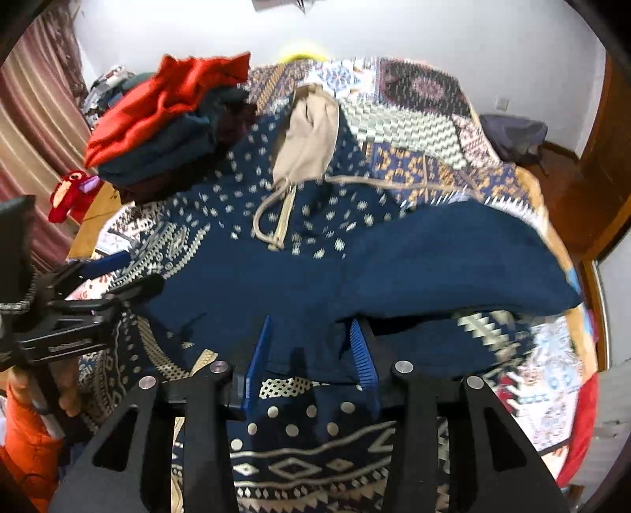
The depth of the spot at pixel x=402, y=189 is 31.6 cm.
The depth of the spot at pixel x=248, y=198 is 33.4 cm.
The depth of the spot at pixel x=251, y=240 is 28.9 cm.
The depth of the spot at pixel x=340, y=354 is 14.8 cm.
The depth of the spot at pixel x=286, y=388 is 14.3 cm.
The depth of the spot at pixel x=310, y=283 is 22.0 cm.
